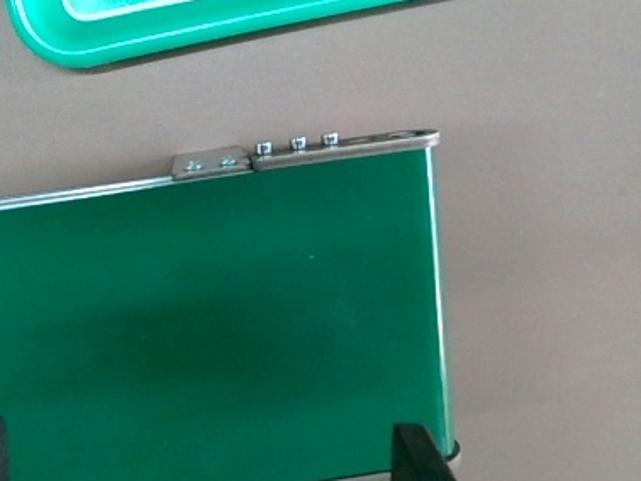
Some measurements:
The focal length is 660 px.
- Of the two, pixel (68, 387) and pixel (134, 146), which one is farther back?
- pixel (134, 146)
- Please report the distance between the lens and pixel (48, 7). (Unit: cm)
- 29.2 cm
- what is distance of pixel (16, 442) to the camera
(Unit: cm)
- 28.4 cm
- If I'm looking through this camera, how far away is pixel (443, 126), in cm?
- 35.1 cm
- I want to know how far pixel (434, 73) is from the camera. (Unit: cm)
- 34.3 cm
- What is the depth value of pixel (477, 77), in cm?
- 34.7 cm
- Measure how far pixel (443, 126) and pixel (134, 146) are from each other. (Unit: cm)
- 16.2 cm
